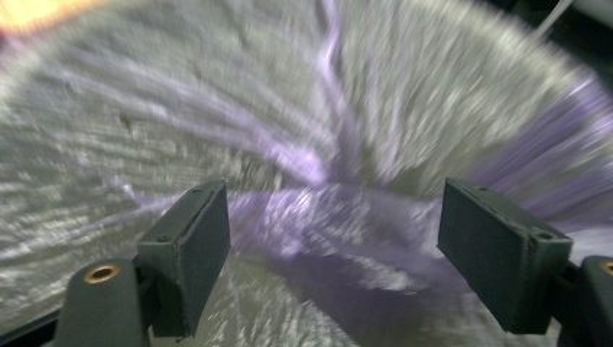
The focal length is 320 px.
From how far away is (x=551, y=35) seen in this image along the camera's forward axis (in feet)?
5.456
